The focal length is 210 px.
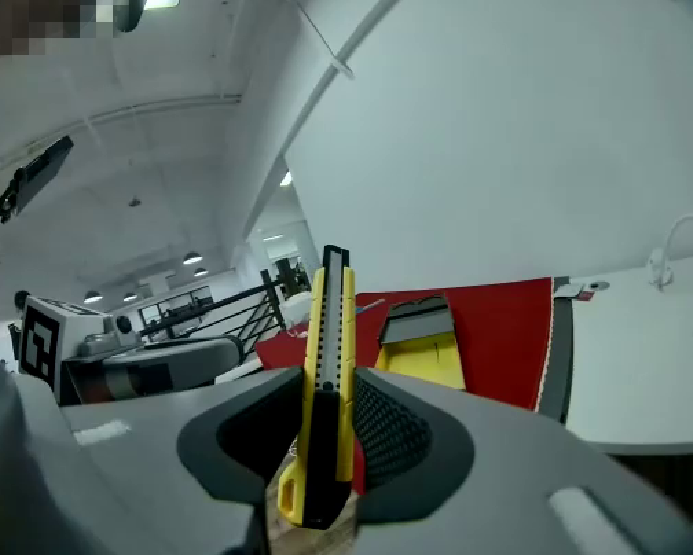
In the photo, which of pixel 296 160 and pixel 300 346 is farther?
pixel 296 160

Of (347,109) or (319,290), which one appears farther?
(347,109)

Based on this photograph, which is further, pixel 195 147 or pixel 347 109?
pixel 195 147

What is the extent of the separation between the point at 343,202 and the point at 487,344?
118.2cm

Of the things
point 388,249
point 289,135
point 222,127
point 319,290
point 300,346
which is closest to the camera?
point 319,290

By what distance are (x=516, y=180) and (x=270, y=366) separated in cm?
119.1

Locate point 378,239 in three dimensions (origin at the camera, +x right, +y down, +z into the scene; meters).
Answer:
(0.197, -0.229, 1.239)

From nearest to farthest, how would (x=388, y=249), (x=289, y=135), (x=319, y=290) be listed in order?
(x=319, y=290), (x=388, y=249), (x=289, y=135)

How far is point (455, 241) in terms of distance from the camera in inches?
34.11

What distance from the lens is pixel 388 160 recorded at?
96.5cm

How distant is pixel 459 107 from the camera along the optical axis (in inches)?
24.06

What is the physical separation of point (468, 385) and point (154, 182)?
496.7 centimetres

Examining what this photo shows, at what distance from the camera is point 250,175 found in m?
2.412

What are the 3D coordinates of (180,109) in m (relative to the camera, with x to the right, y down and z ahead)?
(-2.020, -2.078, 1.672)

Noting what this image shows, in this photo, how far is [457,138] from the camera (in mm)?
678

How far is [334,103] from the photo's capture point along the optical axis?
1051 millimetres

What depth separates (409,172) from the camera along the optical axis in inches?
35.87

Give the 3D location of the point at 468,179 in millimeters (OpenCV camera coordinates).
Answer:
(488, -388, 719)

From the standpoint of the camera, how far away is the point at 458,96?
593mm

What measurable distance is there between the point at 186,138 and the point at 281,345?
351.0 cm

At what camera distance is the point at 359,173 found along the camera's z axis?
115.0 centimetres

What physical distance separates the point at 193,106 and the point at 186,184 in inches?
90.07

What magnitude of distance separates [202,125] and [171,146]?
640mm
